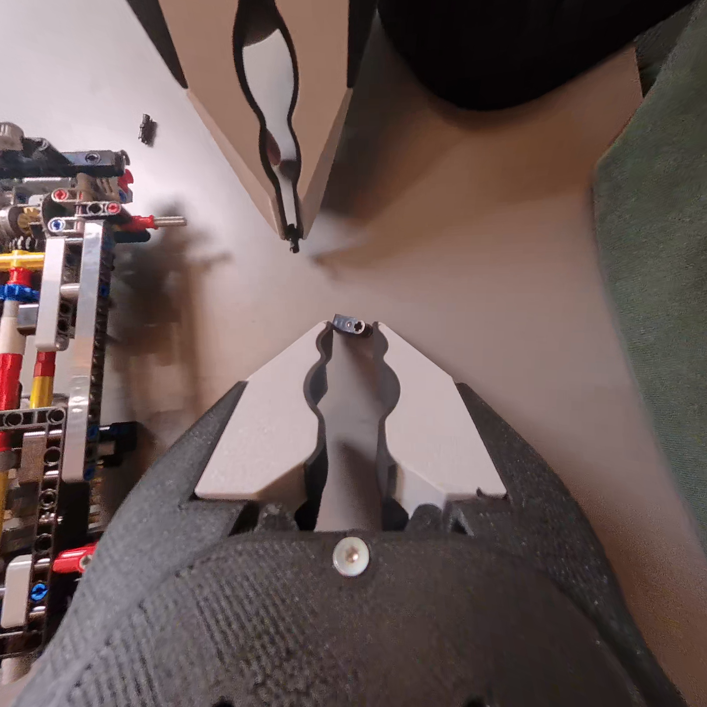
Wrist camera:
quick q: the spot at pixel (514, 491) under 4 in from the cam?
yes
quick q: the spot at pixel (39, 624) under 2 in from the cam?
no
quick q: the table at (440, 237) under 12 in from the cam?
yes
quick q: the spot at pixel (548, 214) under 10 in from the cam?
yes
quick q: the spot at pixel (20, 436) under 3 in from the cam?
no
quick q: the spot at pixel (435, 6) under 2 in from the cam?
no
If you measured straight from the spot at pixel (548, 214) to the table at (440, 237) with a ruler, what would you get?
Looks like 2 in.
